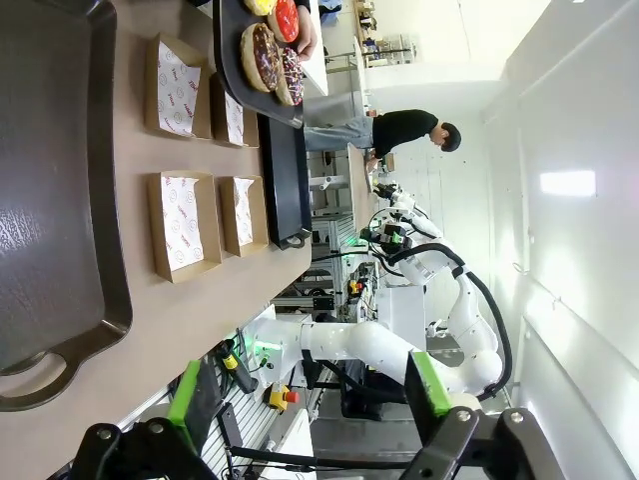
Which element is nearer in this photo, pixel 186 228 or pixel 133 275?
pixel 133 275

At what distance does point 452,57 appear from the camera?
4125 mm

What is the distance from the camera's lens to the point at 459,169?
4614 millimetres

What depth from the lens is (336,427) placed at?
397.4cm

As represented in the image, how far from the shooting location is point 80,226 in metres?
0.318

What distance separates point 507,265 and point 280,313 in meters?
3.192

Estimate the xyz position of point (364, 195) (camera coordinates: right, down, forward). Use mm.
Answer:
(353, -375, 2736)

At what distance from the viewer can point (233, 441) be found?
0.835m

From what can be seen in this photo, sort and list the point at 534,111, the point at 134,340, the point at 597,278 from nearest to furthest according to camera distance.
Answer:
1. the point at 134,340
2. the point at 597,278
3. the point at 534,111

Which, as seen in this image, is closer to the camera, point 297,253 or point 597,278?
point 297,253

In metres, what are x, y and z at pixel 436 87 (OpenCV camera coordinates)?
(1.433, -1.905, 3.954)

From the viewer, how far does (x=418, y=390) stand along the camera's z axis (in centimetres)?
11.2

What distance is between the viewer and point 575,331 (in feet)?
8.038

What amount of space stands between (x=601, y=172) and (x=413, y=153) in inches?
114.62

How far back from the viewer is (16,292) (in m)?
0.236

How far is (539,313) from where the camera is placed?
3201 mm

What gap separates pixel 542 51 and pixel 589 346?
8.657 ft

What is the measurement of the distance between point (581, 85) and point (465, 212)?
106.04 inches

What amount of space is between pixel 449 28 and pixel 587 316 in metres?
3.923

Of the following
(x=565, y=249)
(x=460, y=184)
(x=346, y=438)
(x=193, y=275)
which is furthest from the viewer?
(x=460, y=184)

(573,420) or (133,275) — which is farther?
(573,420)

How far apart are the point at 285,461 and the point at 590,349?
8.850 ft

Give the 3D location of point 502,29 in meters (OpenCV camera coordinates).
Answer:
(2.311, -2.699, 3.561)
